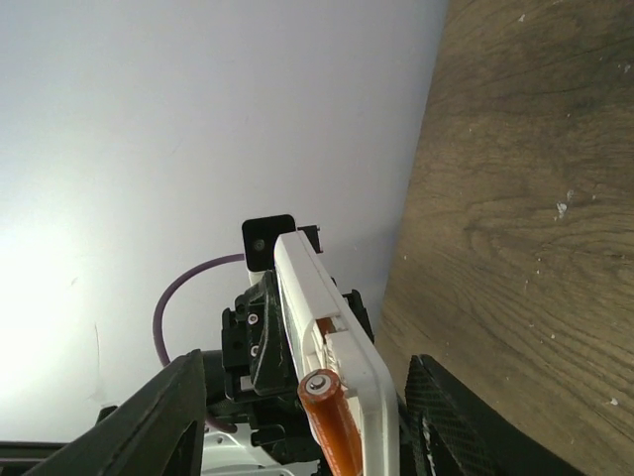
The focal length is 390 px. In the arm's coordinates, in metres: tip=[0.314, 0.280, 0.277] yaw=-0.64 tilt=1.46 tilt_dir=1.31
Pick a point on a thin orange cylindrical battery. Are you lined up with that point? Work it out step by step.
Thin orange cylindrical battery: pixel (320, 391)
Going straight down, the gripper lands at: (321, 377)
Error right in the image ~ 0.004 m
Error up in the image ~ -0.006 m
Image right, in the arm's axes = (cos(yaw), sin(yaw)) = (cos(-0.64), sin(-0.64)) = (0.802, -0.597)
Image up, in the arm's axes = (-sin(yaw), cos(yaw)) = (0.597, 0.802)
Move = error right * image right + error up * image up = 0.004 * (0.802, -0.597) + (-0.006) * (0.597, 0.802) = (0.000, -0.007) m
Goal = tip + move = (0.314, 0.280) + (0.000, -0.007) = (0.314, 0.273) m
Length of the move = sqrt(0.000**2 + (-0.007)**2) = 0.007 m
Lined up (within 0.02 m)? 0.007 < 0.02, so yes
